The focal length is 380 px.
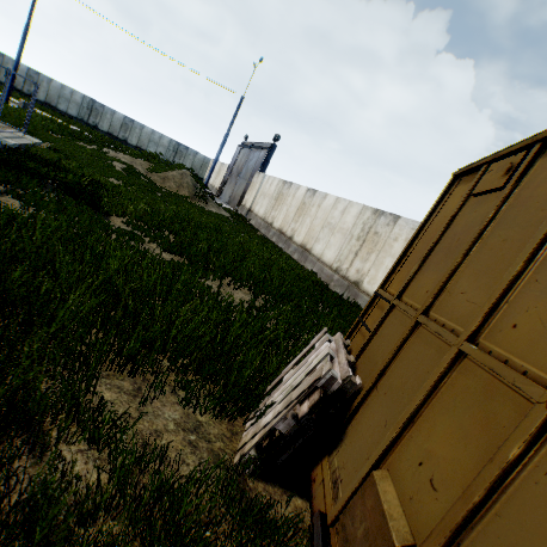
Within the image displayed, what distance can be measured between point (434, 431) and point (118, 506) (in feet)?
7.06

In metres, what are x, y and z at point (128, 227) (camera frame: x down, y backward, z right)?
(-1.22, -10.11, -3.92)

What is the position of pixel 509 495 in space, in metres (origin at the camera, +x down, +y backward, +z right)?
(0.86, -1.50, 0.91)

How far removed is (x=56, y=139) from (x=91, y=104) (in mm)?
33155

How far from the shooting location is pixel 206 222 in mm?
16362

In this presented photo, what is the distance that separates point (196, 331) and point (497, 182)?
11.8ft

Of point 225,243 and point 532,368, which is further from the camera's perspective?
point 225,243

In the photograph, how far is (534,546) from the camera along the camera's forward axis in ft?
4.24

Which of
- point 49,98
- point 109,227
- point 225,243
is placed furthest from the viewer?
point 49,98

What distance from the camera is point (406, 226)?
1353cm

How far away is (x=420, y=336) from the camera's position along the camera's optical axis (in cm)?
308

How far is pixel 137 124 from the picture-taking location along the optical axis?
48.2 metres

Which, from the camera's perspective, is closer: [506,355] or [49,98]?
[506,355]

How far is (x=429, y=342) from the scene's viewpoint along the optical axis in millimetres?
2885

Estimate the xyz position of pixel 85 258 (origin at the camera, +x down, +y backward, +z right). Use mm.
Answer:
(-228, -5909, -3000)

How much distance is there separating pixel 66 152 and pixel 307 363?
54.5 feet

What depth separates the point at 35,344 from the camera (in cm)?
305

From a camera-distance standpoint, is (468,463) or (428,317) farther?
(428,317)

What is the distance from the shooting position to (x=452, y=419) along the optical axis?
2093 millimetres

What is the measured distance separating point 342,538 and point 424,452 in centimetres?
82

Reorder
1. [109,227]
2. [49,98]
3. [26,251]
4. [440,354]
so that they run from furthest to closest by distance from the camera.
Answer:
1. [49,98]
2. [109,227]
3. [26,251]
4. [440,354]

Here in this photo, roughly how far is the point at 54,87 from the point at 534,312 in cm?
5471

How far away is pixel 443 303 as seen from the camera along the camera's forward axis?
305 cm
